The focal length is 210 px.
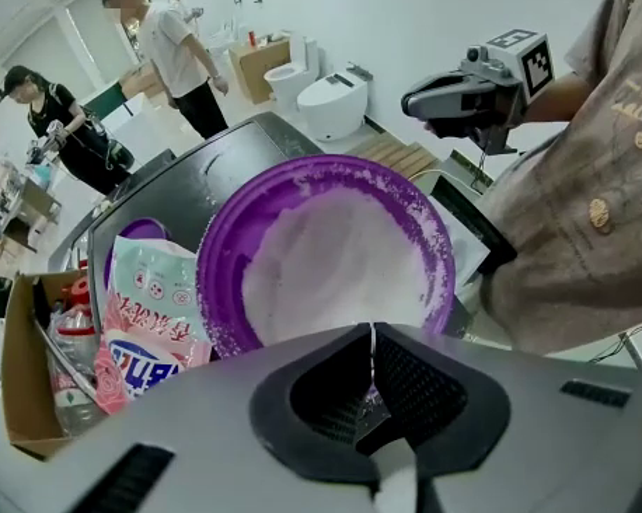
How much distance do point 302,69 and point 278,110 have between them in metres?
0.558

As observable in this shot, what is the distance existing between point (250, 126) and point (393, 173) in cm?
42.8

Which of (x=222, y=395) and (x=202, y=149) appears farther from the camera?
(x=202, y=149)

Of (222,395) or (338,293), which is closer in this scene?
(222,395)

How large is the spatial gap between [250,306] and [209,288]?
45 mm

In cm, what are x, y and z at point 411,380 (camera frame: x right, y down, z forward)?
(3.5, 5.3, 7.9)

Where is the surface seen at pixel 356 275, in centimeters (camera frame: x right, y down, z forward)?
(3.0, 1.7, 18.2)

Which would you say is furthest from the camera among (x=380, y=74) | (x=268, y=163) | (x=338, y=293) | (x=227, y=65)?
(x=227, y=65)

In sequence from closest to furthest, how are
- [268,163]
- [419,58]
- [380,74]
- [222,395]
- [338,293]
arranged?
[222,395] → [338,293] → [268,163] → [419,58] → [380,74]

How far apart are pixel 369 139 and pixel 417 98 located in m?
1.952

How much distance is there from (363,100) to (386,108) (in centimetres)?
23.3

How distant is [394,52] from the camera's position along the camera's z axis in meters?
1.089

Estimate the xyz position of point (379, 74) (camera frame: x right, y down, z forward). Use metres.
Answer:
(0.436, -1.553, 1.360)

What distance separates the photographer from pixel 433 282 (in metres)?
0.133

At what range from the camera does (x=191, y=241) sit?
345 mm

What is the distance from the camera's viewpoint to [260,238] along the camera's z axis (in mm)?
192

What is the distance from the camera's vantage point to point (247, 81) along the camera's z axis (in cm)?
198.6

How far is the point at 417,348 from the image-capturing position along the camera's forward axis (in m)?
0.082

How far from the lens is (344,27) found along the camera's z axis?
124.7cm

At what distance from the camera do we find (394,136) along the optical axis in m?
1.693

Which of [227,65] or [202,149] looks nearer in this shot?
[202,149]

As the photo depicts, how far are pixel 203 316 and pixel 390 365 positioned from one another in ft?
0.355

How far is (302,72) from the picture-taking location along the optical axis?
1.786 meters
